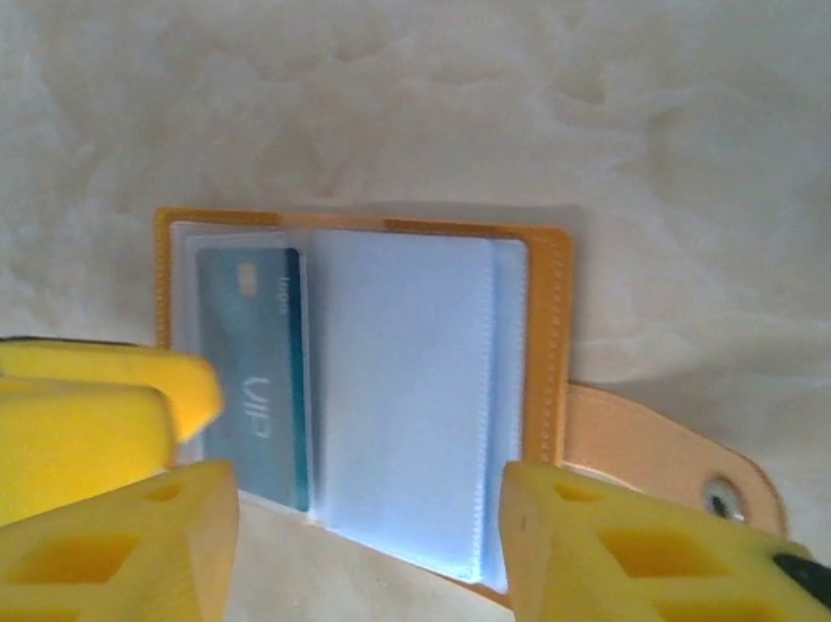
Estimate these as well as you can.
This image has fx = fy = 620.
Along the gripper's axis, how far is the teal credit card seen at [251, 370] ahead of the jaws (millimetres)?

107 millimeters

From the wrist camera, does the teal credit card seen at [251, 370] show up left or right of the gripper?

Left

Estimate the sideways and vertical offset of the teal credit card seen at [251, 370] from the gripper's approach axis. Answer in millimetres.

Left 40 millimeters; down 56 millimeters

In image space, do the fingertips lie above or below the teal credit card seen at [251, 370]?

Below

